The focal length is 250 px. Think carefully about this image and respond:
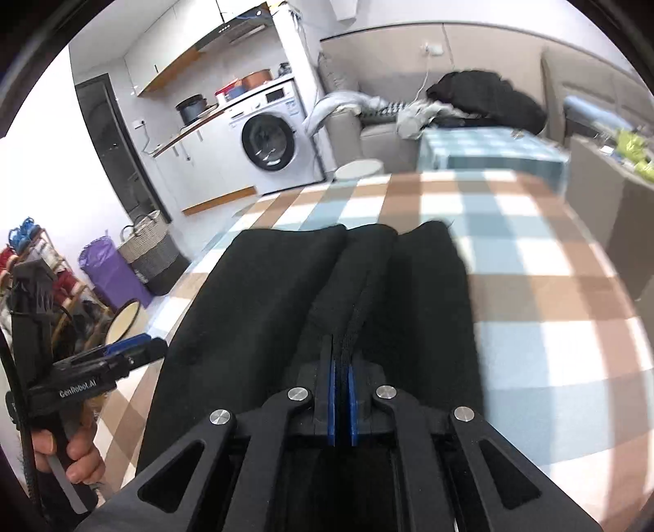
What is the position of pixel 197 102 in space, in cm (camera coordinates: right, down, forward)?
(-135.4, -176.8, 166.9)

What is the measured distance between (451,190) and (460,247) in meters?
0.171

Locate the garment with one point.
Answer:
(278, 287)

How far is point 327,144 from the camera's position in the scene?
1.595 metres

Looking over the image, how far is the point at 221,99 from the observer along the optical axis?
64.37 inches

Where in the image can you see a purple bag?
[110, 270]

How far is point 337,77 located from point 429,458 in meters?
2.142

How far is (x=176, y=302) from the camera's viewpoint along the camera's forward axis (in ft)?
1.203

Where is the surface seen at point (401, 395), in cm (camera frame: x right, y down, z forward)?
(2.2, 3.7, 7.5)

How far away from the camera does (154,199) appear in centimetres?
219.6

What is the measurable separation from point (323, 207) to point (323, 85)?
5.654ft

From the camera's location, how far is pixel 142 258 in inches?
45.97

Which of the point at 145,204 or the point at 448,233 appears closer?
the point at 448,233

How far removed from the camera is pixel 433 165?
897 mm

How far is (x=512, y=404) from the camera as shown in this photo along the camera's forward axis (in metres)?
0.139

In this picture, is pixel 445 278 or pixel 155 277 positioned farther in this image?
pixel 155 277

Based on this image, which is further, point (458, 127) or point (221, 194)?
point (221, 194)

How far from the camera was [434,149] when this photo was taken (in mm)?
895

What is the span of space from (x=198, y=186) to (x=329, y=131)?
166.1 cm
